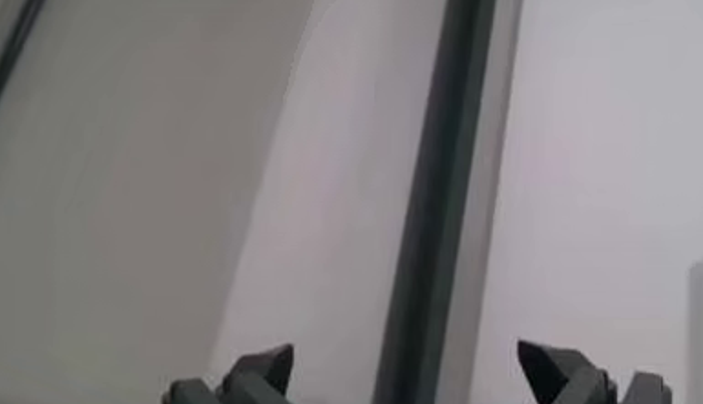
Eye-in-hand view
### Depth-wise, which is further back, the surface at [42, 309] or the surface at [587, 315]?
The surface at [42, 309]

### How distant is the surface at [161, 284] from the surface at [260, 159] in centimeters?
28.9 cm

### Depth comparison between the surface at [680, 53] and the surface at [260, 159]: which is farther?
The surface at [260, 159]

